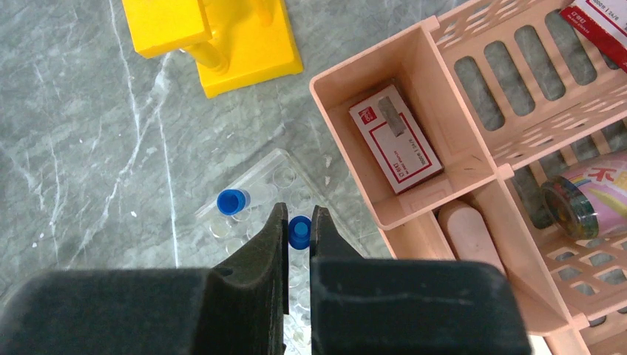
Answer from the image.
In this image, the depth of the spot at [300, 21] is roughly 24.7 centimetres.
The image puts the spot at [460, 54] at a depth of 23.3 centimetres.
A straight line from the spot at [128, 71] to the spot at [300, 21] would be 14.5 centimetres long.
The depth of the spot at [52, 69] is 26.3 centimetres.
